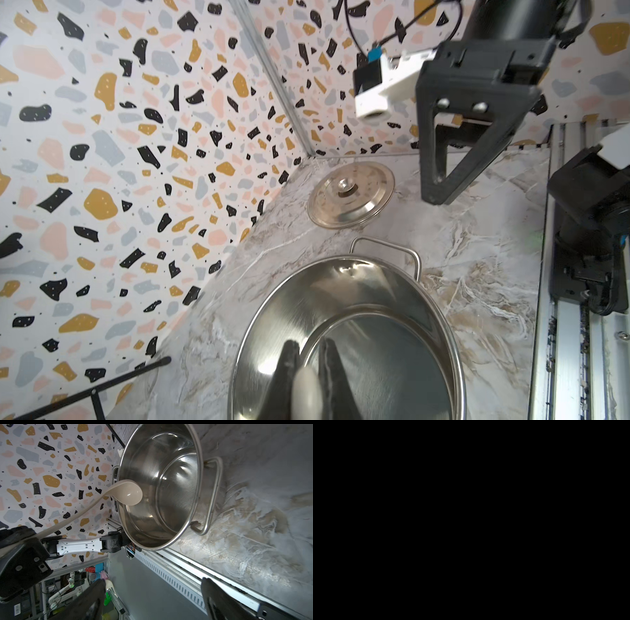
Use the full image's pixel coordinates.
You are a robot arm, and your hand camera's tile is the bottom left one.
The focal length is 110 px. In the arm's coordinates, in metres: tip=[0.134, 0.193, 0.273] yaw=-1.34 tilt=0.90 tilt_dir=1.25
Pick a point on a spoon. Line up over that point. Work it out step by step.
Spoon: at (128, 493)
Going straight down, the gripper lands at: (232, 540)
Error right in the picture ≈ -0.189 m
Error up in the picture ≈ 0.110 m
Picture right, in the arm's axes = (cos(yaw), sin(yaw)) = (cos(-1.34), sin(-1.34)) = (0.229, -0.973)
Picture up, in the arm's axes = (-sin(yaw), cos(yaw)) = (0.973, 0.229)
Move = error right · picture right + error up · picture up = -0.189 · (0.229, -0.973) + 0.110 · (0.973, 0.229) = (0.064, 0.209) m
New position = tip + move = (0.134, 0.193) + (0.064, 0.209) = (0.198, 0.402) m
Distance to move = √(0.064² + 0.209²) = 0.219 m
Lined up to begin with (within 0.02 m)? 0.219 ≥ 0.02, so no
